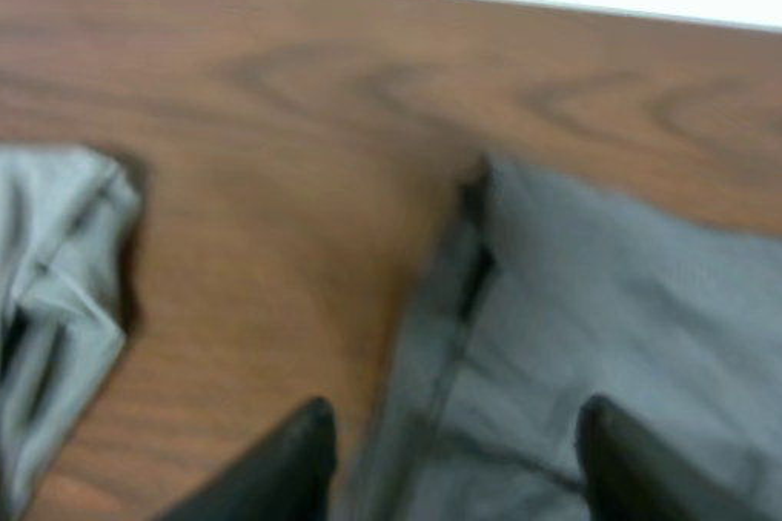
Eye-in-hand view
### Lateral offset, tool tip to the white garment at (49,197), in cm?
left by 19.0 centimeters

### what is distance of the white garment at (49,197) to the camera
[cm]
22.9 centimeters

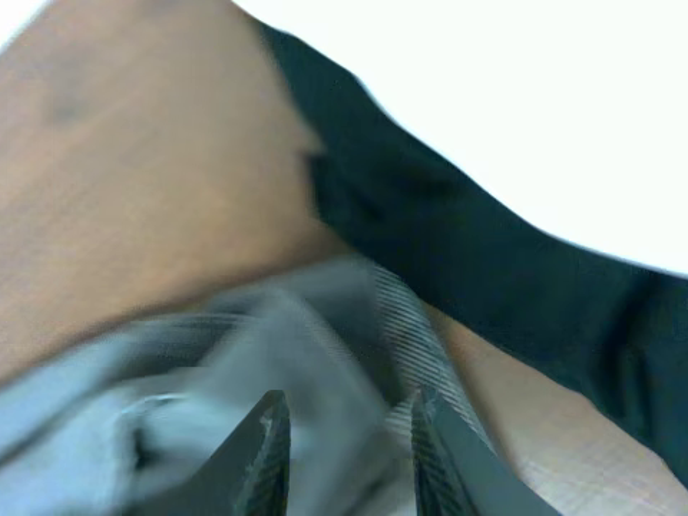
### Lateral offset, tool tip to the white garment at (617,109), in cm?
right by 9.2 centimeters

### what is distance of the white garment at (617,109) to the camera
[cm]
15.7 centimeters

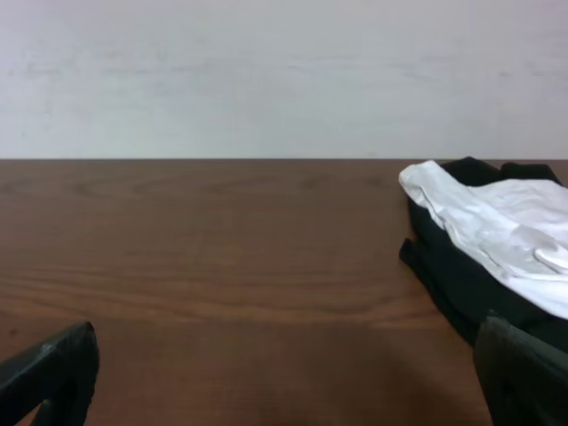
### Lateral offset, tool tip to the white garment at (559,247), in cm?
right by 24.5 centimeters

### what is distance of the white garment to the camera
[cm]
34.0 centimeters

